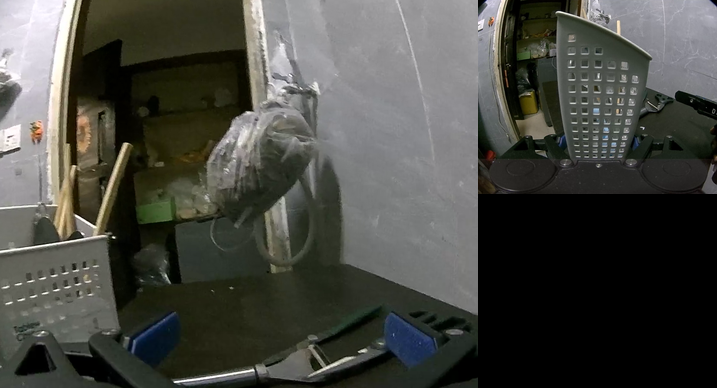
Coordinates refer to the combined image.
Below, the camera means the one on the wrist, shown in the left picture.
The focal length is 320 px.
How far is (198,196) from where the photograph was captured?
2.225m

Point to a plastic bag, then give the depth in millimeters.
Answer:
(261, 164), 688 millimeters

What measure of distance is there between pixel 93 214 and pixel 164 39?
1.280m

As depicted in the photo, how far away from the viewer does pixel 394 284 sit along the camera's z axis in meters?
0.480

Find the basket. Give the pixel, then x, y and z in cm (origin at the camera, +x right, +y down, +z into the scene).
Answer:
(40,281), at (-13.4, 5.2, 17.8)

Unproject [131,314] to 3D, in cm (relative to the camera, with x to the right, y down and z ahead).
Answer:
(-18.5, 19.4, 49.3)

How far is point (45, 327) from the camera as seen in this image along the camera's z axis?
17.3 centimetres

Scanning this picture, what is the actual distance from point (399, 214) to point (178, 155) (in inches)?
76.55

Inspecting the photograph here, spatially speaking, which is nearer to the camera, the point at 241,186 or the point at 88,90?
the point at 241,186

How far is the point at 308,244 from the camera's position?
2.894 feet

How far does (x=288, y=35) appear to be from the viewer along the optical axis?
101.5 centimetres

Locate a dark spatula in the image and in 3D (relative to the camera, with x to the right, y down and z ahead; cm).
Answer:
[45, 229], at (-15.8, 2.3, 22.6)

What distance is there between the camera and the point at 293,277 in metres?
0.636

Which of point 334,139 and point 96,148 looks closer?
point 334,139

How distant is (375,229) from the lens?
566 millimetres

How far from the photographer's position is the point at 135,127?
2.232 m

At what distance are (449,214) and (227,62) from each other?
2241 mm

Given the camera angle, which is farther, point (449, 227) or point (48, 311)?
point (449, 227)

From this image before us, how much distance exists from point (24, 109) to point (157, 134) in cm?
131.4

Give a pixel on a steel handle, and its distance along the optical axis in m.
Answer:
(278, 370), 0.243 m

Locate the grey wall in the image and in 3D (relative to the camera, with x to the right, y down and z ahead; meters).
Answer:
(473, 151), at (0.256, -0.056, 0.287)

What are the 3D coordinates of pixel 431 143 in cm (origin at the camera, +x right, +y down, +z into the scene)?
(25.0, -7.3, 36.8)

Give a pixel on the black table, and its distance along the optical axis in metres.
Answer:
[235,307], 0.479 metres
